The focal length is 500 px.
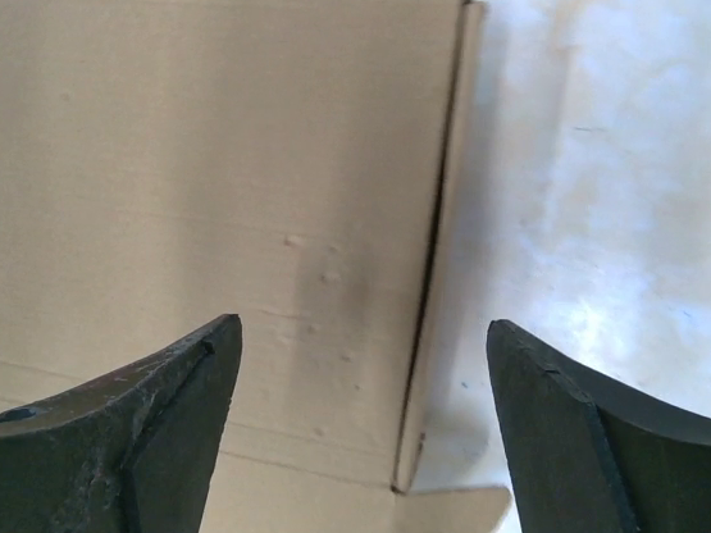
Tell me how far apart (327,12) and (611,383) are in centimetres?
16.0

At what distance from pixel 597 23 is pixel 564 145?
0.054 metres

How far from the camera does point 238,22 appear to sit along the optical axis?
0.194 m

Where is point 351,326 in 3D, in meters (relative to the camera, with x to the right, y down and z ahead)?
(-0.001, 0.022, 0.189)

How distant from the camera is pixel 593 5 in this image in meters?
0.217

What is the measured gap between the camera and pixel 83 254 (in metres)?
0.213

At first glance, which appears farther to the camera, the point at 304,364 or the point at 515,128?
the point at 515,128

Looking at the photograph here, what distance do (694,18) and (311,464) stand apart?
246 millimetres

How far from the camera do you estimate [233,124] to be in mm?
195

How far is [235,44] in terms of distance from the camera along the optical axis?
19.4 cm

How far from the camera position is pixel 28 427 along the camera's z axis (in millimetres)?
70

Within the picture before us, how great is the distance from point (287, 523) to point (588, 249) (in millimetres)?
176

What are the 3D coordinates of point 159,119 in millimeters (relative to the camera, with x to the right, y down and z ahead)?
(-78, -59, 202)

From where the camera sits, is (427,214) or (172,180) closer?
(427,214)

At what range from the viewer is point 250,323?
19.8 cm

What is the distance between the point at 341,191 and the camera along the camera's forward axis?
0.613ft

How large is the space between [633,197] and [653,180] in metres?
0.011

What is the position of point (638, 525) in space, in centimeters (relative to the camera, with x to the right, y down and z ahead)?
(3.9, 3.5, 6.6)

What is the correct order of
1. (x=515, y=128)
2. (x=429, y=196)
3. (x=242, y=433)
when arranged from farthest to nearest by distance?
(x=515, y=128) → (x=242, y=433) → (x=429, y=196)

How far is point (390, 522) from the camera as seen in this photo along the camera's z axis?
0.636 ft

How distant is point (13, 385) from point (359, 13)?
0.708 feet

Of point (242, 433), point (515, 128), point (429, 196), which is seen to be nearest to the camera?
point (429, 196)

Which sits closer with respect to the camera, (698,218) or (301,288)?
(301,288)
